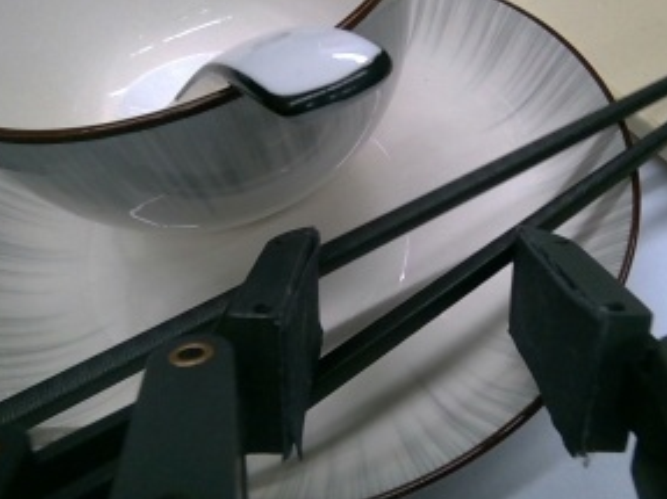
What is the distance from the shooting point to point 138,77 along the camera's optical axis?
0.16 metres

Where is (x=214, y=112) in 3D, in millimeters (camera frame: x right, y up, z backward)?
(-20, 23, -86)

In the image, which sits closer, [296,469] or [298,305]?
[298,305]

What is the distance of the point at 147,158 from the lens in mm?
92

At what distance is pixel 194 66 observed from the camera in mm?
163

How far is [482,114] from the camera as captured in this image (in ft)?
0.53

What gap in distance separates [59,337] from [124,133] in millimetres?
76

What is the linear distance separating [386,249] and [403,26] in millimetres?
59

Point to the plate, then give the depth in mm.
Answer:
(524,66), 154 mm

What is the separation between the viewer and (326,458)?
108mm

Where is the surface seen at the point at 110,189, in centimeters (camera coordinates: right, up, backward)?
(-4.3, 1.2, -9.9)

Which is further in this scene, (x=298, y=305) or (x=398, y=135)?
(x=398, y=135)

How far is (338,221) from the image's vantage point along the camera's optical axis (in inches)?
5.99

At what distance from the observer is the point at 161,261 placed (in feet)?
0.51

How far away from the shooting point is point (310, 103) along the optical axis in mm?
60

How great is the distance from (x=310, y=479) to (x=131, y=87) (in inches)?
4.84

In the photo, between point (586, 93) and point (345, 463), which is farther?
point (586, 93)

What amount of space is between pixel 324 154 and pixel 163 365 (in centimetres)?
5.9
